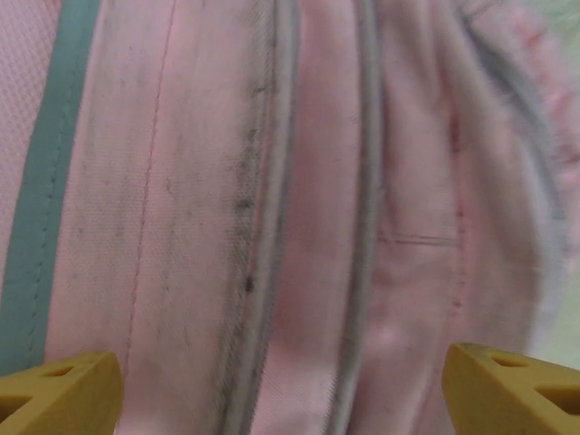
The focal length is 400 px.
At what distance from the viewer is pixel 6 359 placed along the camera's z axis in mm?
87

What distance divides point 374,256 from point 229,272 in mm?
45

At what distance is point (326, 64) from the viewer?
4.50 inches

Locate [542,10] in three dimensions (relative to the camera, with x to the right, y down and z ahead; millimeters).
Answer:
(109, -90, 175)

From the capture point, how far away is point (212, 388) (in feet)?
0.314

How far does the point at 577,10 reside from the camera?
0.576 ft

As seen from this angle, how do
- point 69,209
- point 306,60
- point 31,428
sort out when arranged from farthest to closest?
point 306,60
point 69,209
point 31,428

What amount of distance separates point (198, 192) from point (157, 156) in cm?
1.4

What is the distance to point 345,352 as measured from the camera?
11.4cm

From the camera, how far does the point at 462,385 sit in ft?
0.286

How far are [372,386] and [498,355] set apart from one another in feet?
0.159

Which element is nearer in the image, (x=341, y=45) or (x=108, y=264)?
(x=108, y=264)

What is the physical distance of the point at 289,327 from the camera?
0.113m

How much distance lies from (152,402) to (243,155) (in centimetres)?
6.5

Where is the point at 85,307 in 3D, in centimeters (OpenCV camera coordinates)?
(-4.9, 2.1, 9.2)

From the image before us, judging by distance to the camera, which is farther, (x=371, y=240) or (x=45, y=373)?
(x=371, y=240)

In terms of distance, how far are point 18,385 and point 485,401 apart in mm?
90

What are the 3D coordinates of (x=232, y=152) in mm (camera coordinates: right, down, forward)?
(-14, -16, 96)

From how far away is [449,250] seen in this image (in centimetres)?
11.7

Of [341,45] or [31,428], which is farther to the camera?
[341,45]

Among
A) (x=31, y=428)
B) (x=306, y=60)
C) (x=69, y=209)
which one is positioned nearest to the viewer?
(x=31, y=428)

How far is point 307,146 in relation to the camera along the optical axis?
0.370 feet

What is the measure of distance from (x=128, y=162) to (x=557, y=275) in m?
0.114
